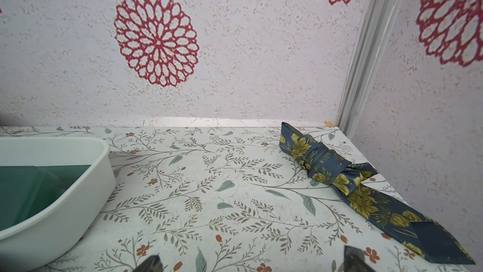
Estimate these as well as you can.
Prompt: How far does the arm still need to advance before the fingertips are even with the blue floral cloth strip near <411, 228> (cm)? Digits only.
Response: 11.6

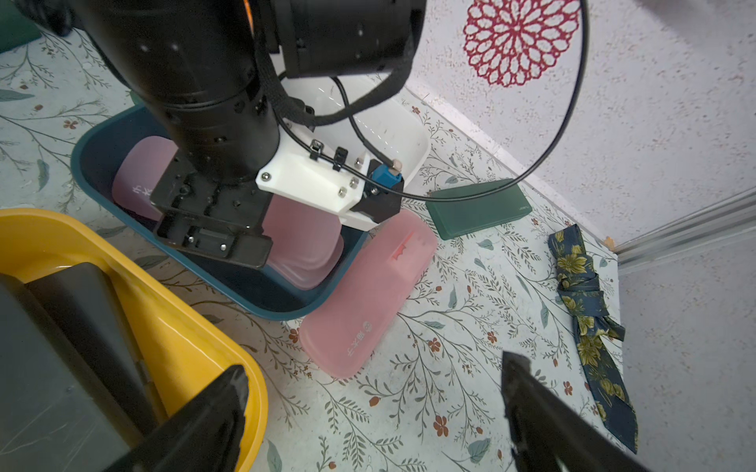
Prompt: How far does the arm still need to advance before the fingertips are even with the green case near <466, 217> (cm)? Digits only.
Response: 31.0

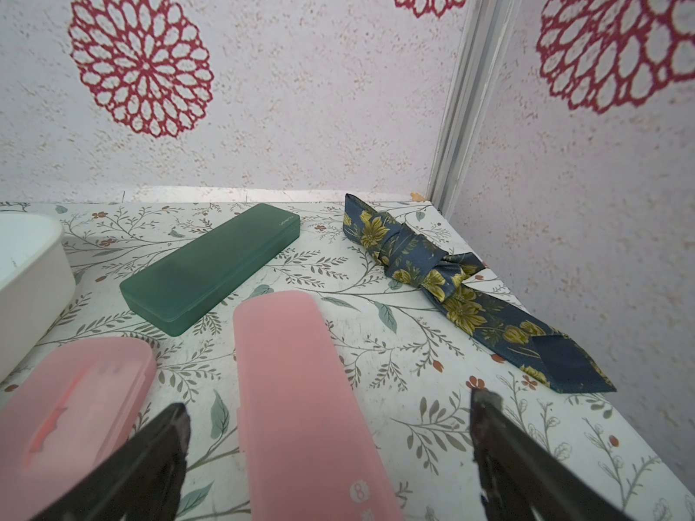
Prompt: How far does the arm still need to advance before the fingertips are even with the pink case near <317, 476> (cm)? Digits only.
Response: 3.4

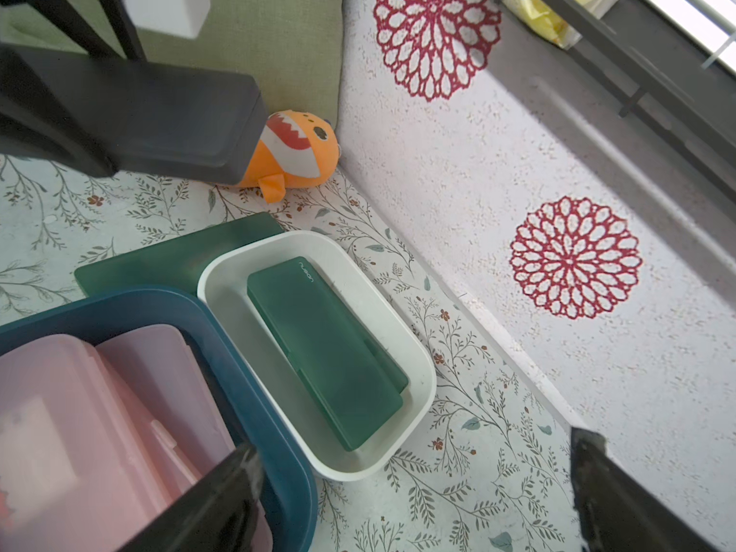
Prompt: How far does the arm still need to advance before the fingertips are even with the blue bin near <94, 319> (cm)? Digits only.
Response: 15.2

